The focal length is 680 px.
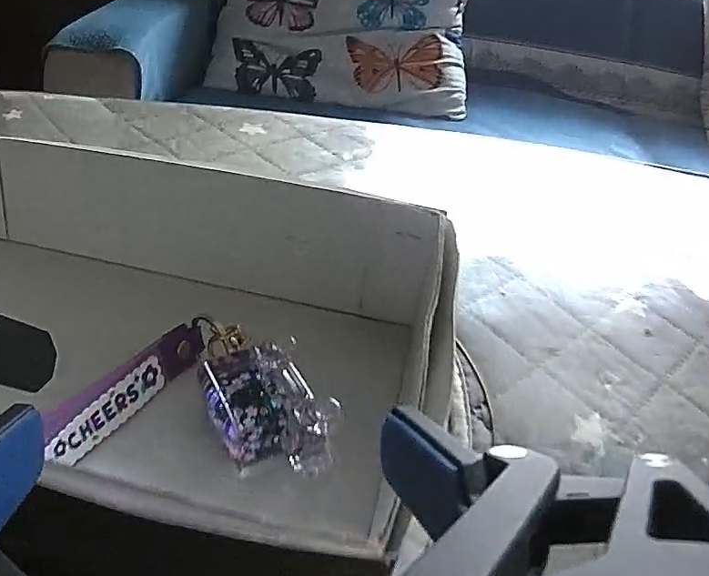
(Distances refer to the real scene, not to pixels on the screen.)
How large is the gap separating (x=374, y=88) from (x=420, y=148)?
980mm

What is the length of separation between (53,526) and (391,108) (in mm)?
1368

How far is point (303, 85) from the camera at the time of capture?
1455 millimetres

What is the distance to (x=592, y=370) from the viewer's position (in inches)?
13.49

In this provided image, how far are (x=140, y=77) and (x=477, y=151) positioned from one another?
849mm

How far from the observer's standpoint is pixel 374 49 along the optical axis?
4.788 ft

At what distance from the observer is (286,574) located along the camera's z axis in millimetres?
163

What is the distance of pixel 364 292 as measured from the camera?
324 mm

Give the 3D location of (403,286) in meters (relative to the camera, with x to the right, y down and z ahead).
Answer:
(0.023, -0.001, 0.318)

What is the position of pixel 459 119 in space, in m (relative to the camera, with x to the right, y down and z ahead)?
(0.240, -0.365, 1.457)

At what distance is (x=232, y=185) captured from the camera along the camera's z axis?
309 mm

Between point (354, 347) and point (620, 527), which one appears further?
point (354, 347)

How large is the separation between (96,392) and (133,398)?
0.02 m

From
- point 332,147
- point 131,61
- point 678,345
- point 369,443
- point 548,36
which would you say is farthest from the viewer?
point 548,36

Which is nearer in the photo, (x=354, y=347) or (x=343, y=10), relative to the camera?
(x=354, y=347)

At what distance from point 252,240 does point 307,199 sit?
1.41 inches

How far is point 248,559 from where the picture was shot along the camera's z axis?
161 mm

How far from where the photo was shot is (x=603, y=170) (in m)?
0.56

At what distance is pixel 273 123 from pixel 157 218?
0.757ft

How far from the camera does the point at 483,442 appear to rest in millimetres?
284

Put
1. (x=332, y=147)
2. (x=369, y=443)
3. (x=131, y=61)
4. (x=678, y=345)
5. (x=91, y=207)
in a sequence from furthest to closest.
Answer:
(x=131, y=61), (x=332, y=147), (x=678, y=345), (x=91, y=207), (x=369, y=443)

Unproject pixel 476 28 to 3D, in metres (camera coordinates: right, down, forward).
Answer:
(0.342, -0.666, 1.669)
